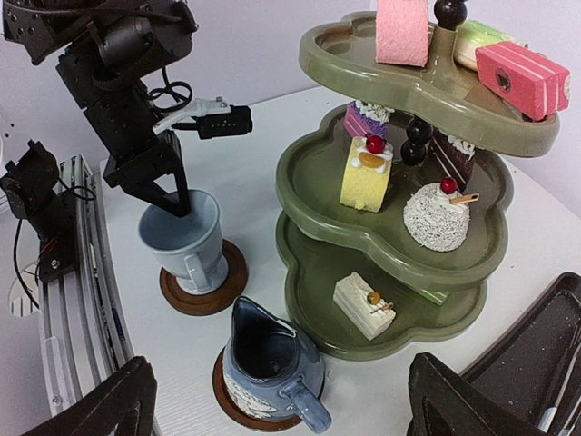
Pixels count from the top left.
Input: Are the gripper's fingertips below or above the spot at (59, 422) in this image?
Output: above
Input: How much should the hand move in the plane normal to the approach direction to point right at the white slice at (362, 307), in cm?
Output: right 8.0 centimeters and down 12.0 centimeters
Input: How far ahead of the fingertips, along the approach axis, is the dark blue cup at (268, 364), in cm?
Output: approx. 13.2 centimeters
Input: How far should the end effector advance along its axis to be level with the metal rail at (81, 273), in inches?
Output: approx. 9.3 inches
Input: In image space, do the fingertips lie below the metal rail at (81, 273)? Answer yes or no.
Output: yes
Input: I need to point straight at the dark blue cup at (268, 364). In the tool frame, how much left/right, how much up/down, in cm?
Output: left 1.4 centimeters and down 16.9 centimeters
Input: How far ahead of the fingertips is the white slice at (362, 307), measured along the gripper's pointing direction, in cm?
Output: approx. 16.2 centimeters
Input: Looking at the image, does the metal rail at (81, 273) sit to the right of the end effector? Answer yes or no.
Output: no
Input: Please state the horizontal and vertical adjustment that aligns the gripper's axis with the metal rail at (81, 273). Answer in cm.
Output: left 27.8 centimeters and down 14.3 centimeters
